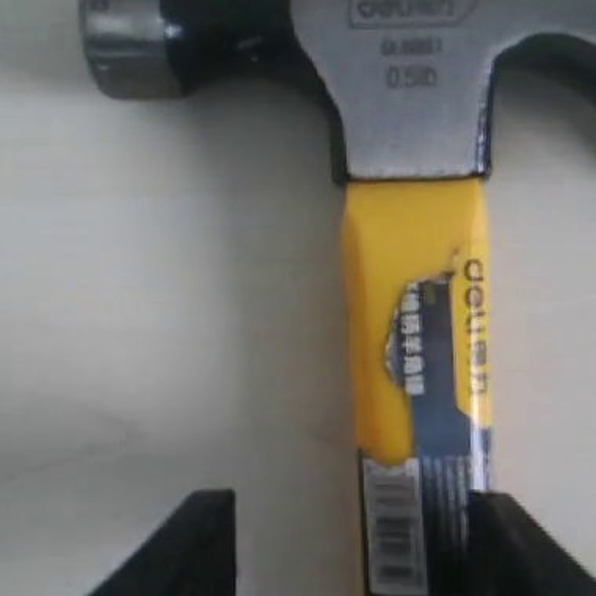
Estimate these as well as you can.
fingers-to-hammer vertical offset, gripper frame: 6.9 cm up
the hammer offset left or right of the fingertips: 0.6 cm right
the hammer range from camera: 12.0 cm
